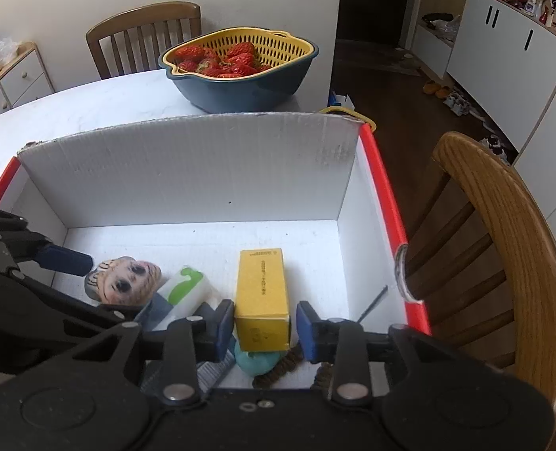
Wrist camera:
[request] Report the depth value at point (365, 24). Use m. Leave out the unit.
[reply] 2.192
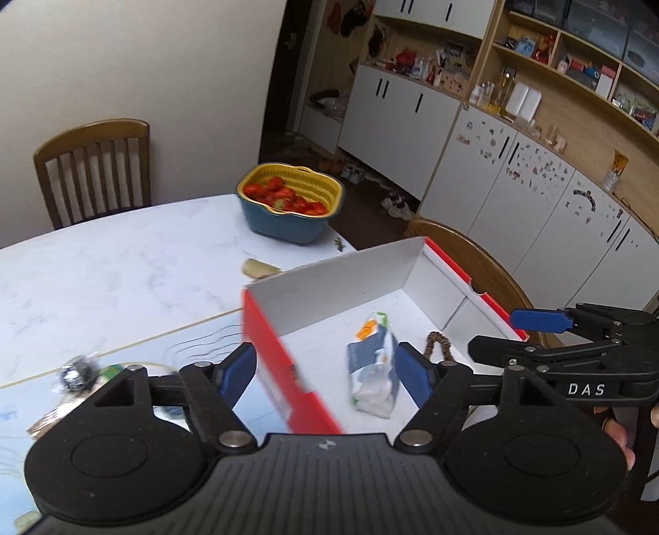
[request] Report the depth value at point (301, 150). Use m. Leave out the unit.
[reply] 2.789
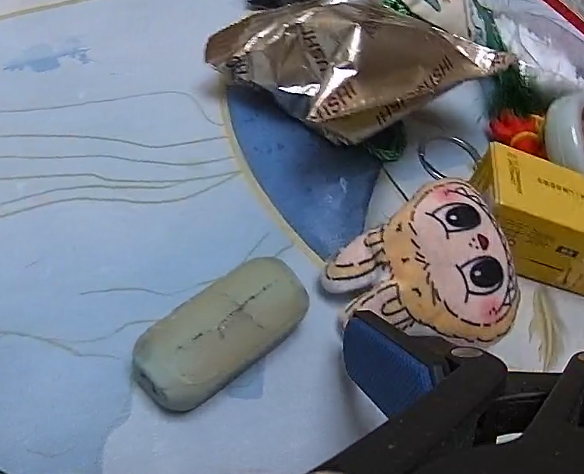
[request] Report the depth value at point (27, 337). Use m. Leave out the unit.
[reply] 0.149
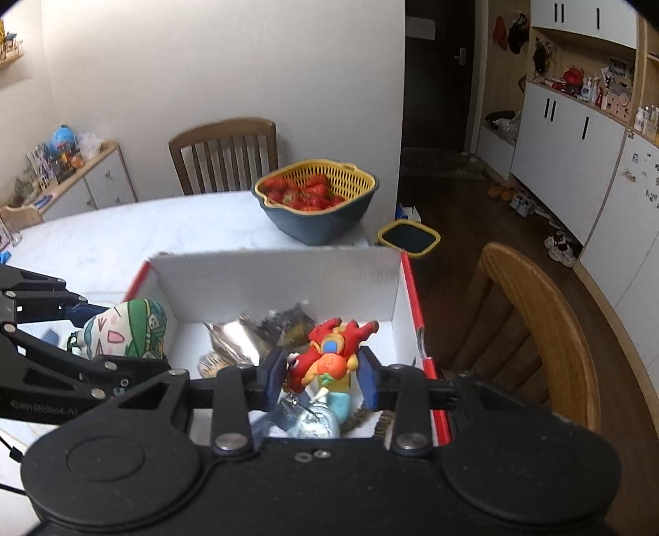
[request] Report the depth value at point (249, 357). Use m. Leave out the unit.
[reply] 0.267
